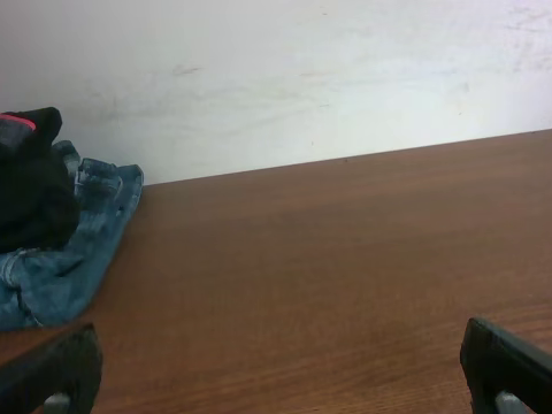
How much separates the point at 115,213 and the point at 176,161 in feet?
0.559

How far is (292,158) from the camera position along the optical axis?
2.103ft

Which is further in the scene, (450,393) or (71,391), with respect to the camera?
(450,393)

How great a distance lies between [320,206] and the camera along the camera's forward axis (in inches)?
20.31

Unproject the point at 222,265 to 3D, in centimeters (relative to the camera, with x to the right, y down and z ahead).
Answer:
(-6.0, 6.5, 42.2)

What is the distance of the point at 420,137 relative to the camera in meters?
0.652

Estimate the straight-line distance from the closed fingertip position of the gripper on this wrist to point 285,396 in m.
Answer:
0.209

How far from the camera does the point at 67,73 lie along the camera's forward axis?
53.8cm

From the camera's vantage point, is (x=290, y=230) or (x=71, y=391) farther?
(x=290, y=230)

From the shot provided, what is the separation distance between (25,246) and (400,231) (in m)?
0.400

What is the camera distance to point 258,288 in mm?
383

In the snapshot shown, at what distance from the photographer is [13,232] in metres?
0.362

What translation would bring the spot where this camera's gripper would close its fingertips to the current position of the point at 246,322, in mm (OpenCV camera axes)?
(-28, 72, 248)

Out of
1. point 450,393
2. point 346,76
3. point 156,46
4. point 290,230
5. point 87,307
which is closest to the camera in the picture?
point 450,393

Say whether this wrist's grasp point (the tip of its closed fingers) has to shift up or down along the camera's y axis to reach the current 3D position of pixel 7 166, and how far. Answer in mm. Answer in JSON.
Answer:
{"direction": "up", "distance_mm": 74}

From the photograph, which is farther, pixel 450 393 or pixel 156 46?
pixel 156 46

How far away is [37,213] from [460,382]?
0.400m

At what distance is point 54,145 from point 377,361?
49.7cm

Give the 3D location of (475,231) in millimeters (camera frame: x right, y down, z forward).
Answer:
(233, 29, 428)

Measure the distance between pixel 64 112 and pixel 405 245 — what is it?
51.8 cm

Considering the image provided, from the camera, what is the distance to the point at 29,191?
364 millimetres

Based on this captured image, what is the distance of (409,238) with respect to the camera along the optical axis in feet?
1.411

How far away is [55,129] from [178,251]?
0.648 ft

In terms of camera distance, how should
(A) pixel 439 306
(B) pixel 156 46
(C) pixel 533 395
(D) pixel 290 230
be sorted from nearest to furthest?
(C) pixel 533 395 < (A) pixel 439 306 < (D) pixel 290 230 < (B) pixel 156 46

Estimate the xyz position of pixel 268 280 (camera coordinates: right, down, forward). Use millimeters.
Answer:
(-8, 77, 392)

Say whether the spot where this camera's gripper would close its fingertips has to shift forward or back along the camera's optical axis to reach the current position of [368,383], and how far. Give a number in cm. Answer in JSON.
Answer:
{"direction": "forward", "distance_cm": 18.2}

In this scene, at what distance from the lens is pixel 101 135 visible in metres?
0.584
